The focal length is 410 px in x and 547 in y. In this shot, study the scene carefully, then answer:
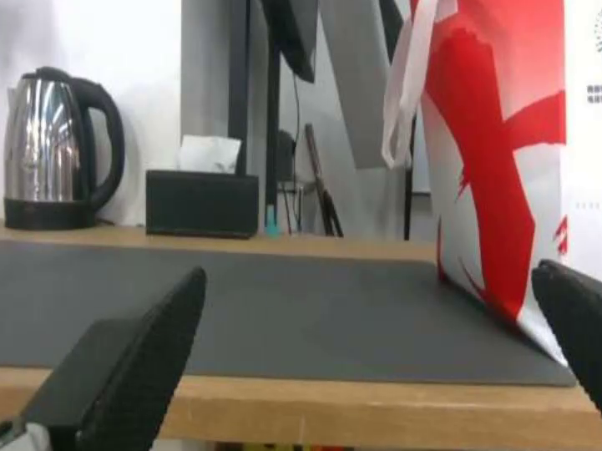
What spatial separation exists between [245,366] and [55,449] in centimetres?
21.9

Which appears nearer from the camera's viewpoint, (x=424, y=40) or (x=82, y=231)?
(x=424, y=40)

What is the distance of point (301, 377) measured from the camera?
0.270 meters

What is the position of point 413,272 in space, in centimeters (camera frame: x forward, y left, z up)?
(57.3, -16.4, -5.3)

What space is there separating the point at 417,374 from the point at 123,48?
89.7cm

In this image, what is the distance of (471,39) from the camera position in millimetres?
344

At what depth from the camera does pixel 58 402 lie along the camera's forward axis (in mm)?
75

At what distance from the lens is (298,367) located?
283 millimetres

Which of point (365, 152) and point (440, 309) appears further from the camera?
point (365, 152)

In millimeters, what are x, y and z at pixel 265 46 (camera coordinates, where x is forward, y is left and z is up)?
(1404, 114, 454)

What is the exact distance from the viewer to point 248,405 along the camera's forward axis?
247 mm

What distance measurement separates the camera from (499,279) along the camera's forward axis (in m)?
0.344

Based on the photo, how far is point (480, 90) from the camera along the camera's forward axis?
13.35 inches

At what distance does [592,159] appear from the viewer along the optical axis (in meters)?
0.288

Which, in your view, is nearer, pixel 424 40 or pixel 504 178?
pixel 504 178

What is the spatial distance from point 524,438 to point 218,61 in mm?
1081

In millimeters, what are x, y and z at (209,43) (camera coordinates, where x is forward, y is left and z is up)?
(1089, 234, 354)

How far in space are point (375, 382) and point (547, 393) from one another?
11.4cm

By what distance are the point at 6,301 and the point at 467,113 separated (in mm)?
448

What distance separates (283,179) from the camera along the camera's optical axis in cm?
207.6

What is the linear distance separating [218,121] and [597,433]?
1.072 metres

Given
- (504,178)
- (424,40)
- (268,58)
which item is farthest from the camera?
(268,58)

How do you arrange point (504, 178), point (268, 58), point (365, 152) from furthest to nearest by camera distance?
point (365, 152) → point (268, 58) → point (504, 178)
